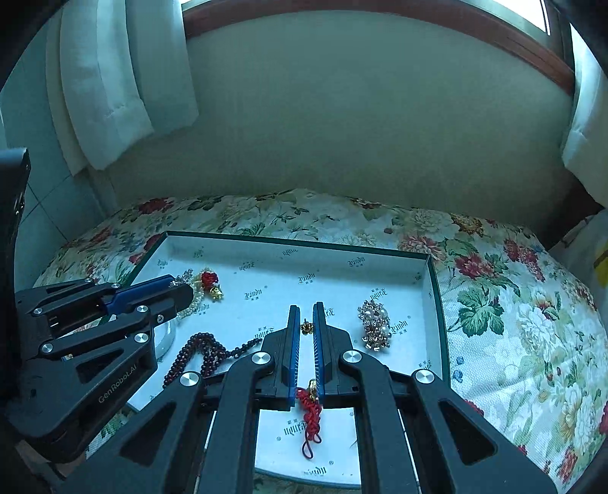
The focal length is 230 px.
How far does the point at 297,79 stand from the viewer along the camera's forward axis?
317 mm

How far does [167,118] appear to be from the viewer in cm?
29.9

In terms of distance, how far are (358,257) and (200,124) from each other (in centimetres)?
40.8

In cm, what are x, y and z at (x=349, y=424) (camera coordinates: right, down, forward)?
(3.2, 13.0, 14.2)

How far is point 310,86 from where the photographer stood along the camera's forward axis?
0.322 m

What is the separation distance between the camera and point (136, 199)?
0.485 m

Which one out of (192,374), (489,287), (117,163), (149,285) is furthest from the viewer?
(117,163)

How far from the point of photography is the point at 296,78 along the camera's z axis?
1.033 ft

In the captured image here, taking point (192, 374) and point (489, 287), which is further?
point (489, 287)

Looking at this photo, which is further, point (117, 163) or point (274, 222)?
point (117, 163)

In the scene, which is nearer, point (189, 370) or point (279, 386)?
point (279, 386)

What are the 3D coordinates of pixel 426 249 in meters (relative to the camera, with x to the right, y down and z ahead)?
(0.170, -0.008, 0.301)

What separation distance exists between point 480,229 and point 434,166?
148 mm

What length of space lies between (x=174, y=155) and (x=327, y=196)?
36.2 centimetres

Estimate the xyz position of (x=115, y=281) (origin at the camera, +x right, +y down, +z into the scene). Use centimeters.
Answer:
(-28.8, 4.1, 26.2)

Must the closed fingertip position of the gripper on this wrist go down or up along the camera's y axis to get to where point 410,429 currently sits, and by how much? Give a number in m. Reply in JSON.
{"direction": "down", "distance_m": 0.019}

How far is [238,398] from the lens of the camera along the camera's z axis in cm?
5.5

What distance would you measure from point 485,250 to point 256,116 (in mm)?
458

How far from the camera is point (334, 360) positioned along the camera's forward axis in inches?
3.04

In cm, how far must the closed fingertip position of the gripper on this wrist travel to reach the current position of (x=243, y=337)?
10.4

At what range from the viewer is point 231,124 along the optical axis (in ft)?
1.259

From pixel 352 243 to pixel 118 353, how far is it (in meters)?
0.274

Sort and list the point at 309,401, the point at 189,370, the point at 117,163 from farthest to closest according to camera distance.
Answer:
1. the point at 117,163
2. the point at 189,370
3. the point at 309,401

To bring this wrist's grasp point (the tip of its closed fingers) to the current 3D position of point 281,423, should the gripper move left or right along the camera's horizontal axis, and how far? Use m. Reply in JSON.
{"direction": "left", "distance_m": 0.021}

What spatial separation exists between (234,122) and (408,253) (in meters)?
0.384

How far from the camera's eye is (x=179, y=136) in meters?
0.404

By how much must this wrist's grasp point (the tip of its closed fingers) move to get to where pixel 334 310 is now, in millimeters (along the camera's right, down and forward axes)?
(25, 17, 90)
